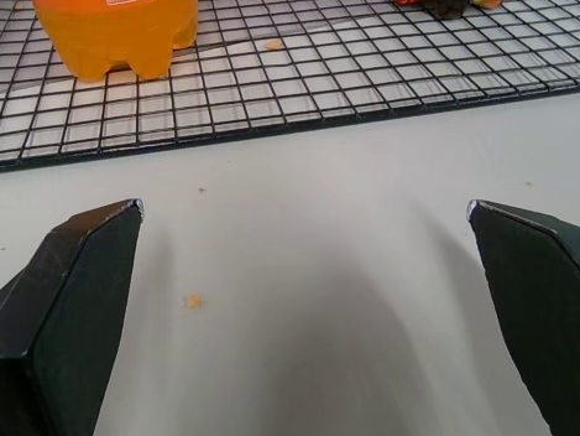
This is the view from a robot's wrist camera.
Question: For this image, determine the depth of the spot at (174, 13). Use centimeters.
Answer: ~17.2 cm

Question: Range to the spot at (57, 233) (centimeters)?
Answer: ~7.7 cm

Question: In this picture, how far from the camera is the spot at (447, 299) (centimeters)?
Answer: ~12.6 cm

Question: What is the direct line distance between the spot at (87, 46) and the spot at (149, 113) (centimeters)?
Answer: ~3.3 cm

Question: Could you tell me how far apart the spot at (447, 299) and the spot at (57, 233) really are (centimeters)?
Answer: ~9.3 cm

